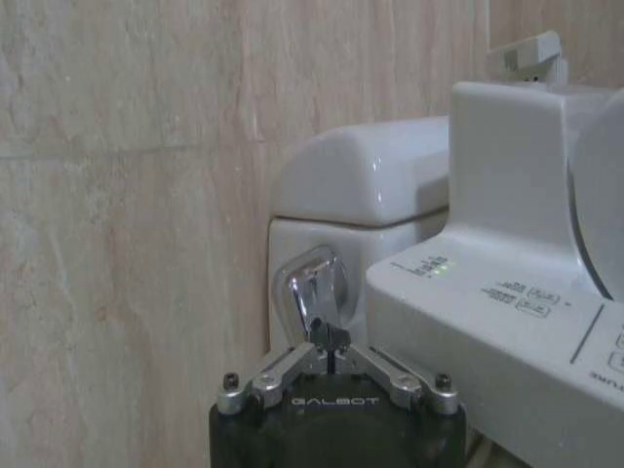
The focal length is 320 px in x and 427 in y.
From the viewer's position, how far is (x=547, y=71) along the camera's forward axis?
0.643 metres

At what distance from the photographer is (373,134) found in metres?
0.290

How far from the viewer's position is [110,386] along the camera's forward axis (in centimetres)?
27.2

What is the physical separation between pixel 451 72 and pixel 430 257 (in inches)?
21.25

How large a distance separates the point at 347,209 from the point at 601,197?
0.172 meters

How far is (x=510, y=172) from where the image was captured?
0.204 metres

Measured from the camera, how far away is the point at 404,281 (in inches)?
7.17

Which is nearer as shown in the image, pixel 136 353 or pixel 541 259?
pixel 541 259

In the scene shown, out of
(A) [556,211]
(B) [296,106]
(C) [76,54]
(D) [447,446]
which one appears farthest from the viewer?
(B) [296,106]

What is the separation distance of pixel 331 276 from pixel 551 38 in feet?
2.257

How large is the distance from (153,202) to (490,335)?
0.904 ft

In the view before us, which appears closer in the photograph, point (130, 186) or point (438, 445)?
point (438, 445)

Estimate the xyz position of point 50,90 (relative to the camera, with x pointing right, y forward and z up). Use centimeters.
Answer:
(-20.4, 24.1, 8.5)

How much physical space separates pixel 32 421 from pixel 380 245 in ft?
0.976

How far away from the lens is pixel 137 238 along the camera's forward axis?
0.283 meters

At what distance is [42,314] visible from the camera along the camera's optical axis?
25.6 cm

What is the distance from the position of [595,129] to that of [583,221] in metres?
0.040

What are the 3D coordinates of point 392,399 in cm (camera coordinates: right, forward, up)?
(3.1, 12.5, -4.8)

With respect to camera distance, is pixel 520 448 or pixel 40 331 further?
pixel 40 331

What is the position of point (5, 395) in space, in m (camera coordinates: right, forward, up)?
(-0.243, 0.246, -0.093)

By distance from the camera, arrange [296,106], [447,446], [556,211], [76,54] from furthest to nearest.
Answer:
[296,106] → [76,54] → [556,211] → [447,446]

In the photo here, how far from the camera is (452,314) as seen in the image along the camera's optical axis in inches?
6.04

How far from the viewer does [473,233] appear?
227 millimetres
